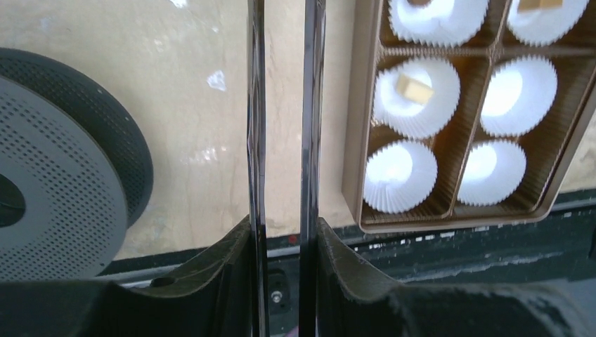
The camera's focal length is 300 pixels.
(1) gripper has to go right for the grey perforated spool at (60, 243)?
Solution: no
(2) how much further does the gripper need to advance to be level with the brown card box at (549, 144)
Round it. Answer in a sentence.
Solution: The approach depth from the fingertips to the brown card box at (549, 144) is about 0.13 metres.
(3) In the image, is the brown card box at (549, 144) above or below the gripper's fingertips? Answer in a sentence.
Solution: The brown card box at (549, 144) appears above the gripper's fingertips in the image.
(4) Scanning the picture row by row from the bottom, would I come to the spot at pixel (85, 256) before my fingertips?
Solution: Yes.
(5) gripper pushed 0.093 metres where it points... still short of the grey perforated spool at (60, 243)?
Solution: no
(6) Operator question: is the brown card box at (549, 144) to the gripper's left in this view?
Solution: no
